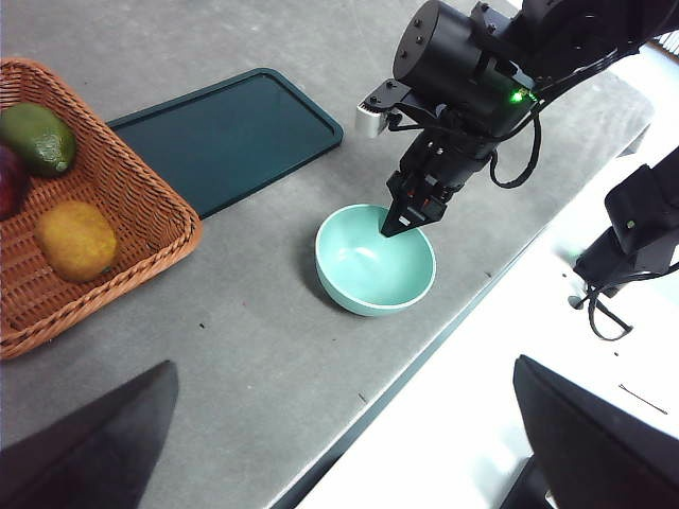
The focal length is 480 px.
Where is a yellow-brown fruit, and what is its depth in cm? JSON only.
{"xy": [77, 240], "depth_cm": 39.3}
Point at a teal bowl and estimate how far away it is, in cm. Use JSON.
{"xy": [373, 260], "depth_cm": 51.3}
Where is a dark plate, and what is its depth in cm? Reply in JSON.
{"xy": [224, 132], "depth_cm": 57.6}
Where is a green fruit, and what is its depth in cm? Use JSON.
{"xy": [39, 139], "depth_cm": 43.7}
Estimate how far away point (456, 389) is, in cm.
45.6
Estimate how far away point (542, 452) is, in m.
0.107
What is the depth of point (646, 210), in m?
0.478
